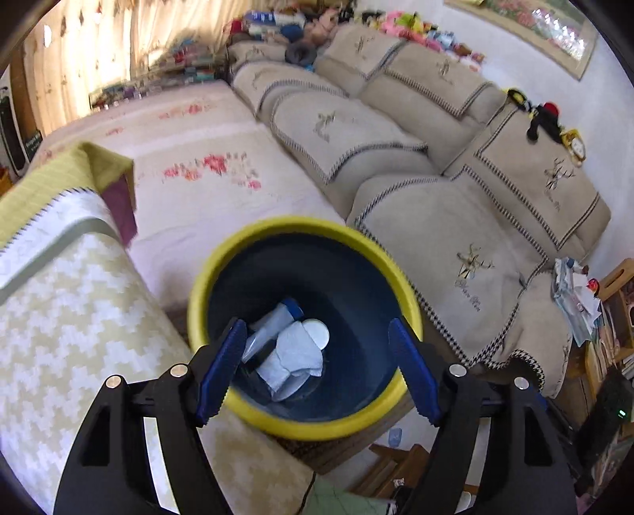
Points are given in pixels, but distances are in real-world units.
From the spot at pixel <231, 421> to the spot at pixel <482, 326> it is 27 in.
The z-distance from the camera to the spot at pixel <396, 240> is 28 in.
The spot at pixel <482, 326> appears at a camera distance of 22 in.
The range from the camera to the spot at pixel <459, 84> is 32 in.
